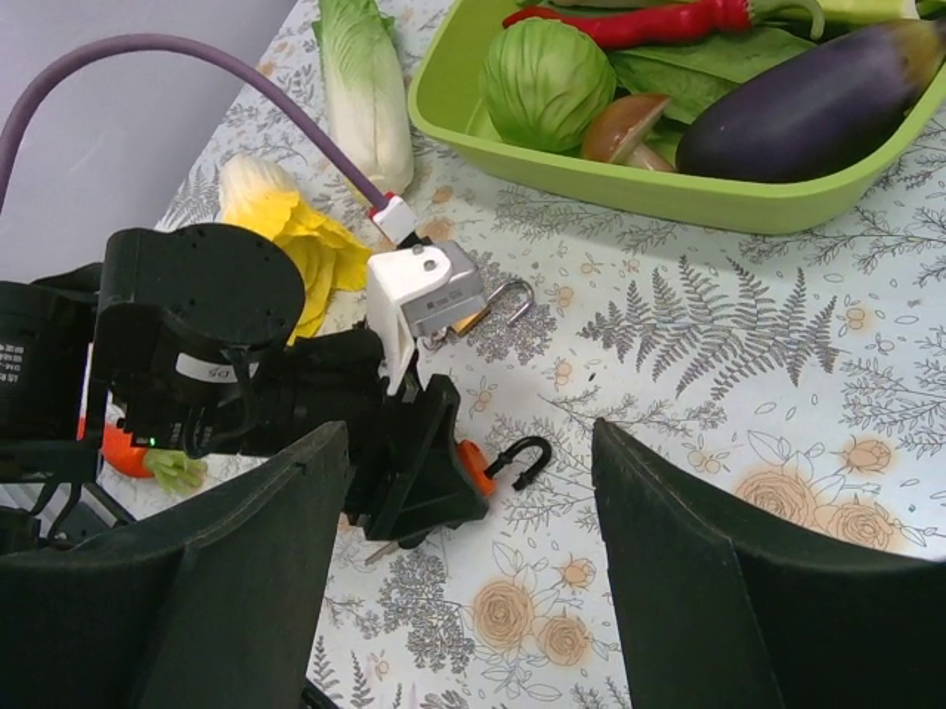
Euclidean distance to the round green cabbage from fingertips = 32.5cm.
